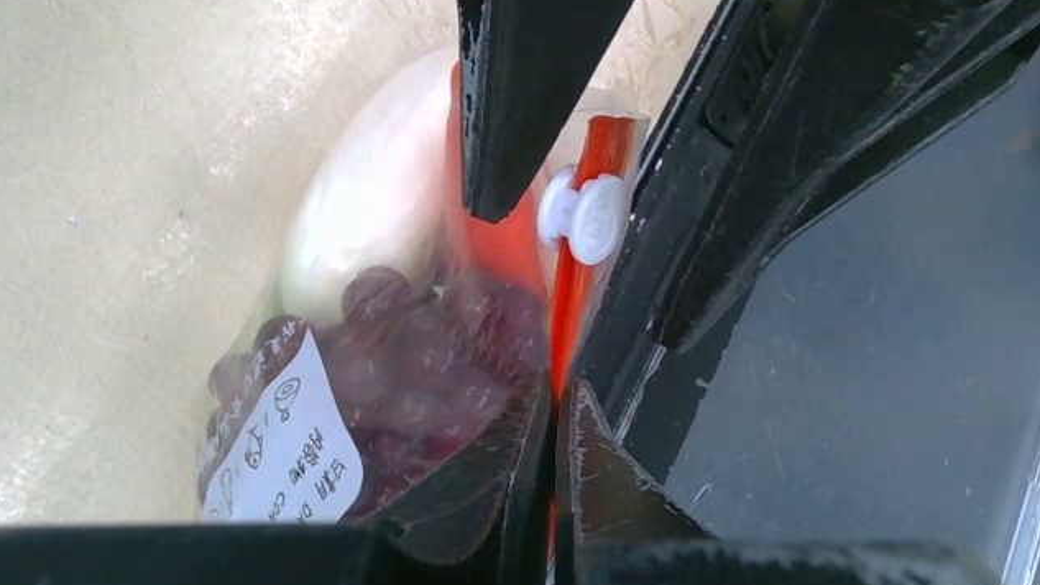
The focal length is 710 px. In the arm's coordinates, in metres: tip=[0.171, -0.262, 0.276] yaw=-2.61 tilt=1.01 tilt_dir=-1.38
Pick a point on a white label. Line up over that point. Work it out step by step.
White label: pixel (286, 480)
Going straight down, the gripper lands at: (449, 369)
Error right in the image ≈ -0.045 m
Error up in the image ≈ -0.029 m
Image right, in the arm's axes = (cos(yaw), sin(yaw)) = (cos(-2.61), sin(-2.61)) = (-0.862, -0.507)
Image up, in the arm's axes = (-sin(yaw), cos(yaw)) = (0.507, -0.862)
Move = error right · image right + error up · image up = -0.045 · (-0.862, -0.507) + (-0.029) · (0.507, -0.862) = (0.024, 0.048) m
Target = tip + move = (0.171, -0.262) + (0.024, 0.048) = (0.195, -0.214) m
Length of the move = √(0.024² + 0.048²) = 0.054 m
Already lined up (within 0.02 m)? 0.054 ≥ 0.02, so no
